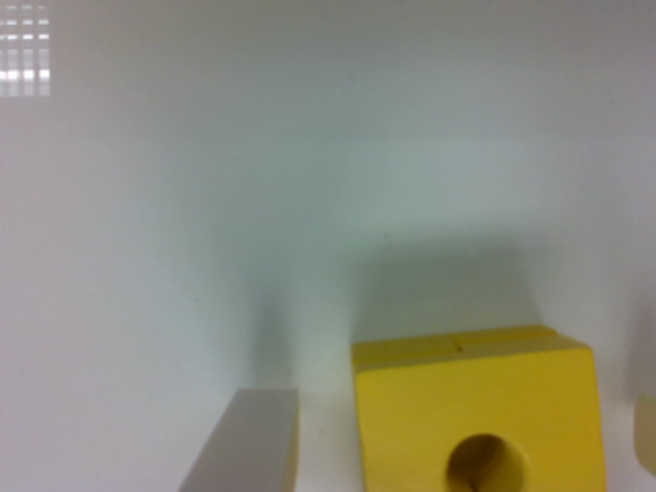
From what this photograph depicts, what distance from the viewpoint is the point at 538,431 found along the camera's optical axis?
13.2cm

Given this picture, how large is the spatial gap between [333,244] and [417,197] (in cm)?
2.4

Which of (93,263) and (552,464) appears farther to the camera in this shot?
(93,263)

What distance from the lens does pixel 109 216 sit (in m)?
0.159

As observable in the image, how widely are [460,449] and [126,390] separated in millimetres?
84

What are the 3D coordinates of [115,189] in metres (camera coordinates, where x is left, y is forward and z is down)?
(0.054, 0.159, -0.014)

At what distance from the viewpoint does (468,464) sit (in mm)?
152

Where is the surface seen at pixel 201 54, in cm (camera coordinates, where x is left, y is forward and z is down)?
(3.2, 15.9, -4.8)

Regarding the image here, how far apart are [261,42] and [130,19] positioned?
0.109ft

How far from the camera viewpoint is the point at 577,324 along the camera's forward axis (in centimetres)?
16.0

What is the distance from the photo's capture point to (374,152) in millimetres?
159

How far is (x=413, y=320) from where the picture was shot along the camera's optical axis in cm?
16.0

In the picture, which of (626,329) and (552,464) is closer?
(552,464)

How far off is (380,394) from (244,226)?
0.181 ft

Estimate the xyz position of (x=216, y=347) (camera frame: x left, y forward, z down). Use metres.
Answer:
(0.029, 0.160, 0.026)

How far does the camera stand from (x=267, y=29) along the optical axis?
158 mm

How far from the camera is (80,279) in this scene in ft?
0.523

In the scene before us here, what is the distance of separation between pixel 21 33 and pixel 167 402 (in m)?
0.099

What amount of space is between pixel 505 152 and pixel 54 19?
0.118m

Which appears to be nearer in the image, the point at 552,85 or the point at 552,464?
the point at 552,464

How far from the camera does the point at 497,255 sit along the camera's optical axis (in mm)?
160
